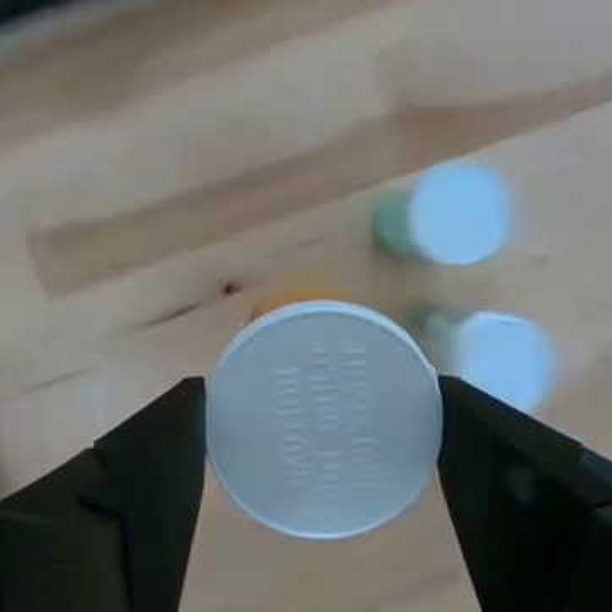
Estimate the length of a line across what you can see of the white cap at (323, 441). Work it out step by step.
Physical size ~ 4.3 cm
Endpoints: (323, 301), (323, 538)
Apparent size = 538 - 301 = 237 px
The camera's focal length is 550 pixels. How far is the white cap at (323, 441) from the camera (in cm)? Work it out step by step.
Distance from the camera = focal length * physical size / apparent size = 550 * 4.3 / 237 = 10.0 cm
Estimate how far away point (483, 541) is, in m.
0.084
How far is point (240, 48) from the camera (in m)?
0.190
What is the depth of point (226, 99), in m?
0.191
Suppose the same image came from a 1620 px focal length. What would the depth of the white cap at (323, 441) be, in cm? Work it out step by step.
Distance from the camera = focal length * physical size / apparent size = 1620 * 4.3 / 237 = 29.4 cm
